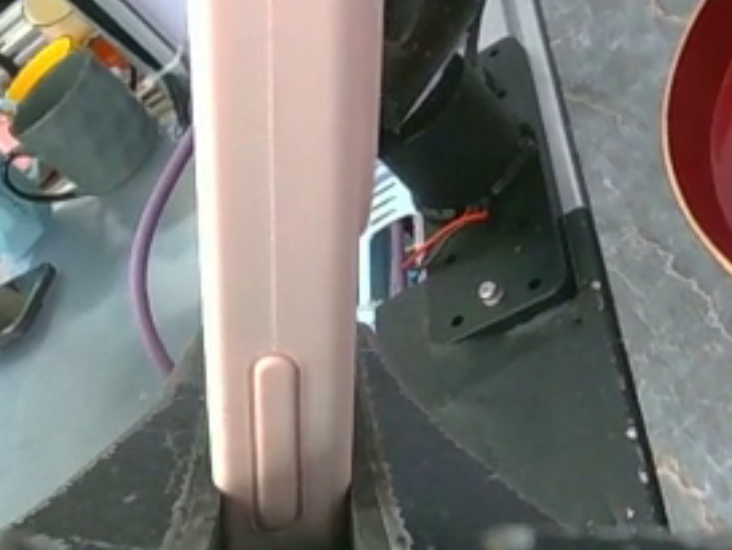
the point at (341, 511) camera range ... 85 millimeters
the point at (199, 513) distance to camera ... 84 millimeters
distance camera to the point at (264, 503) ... 90 millimeters
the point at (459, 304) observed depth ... 482 millimeters
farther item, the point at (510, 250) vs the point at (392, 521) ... The point at (510, 250)
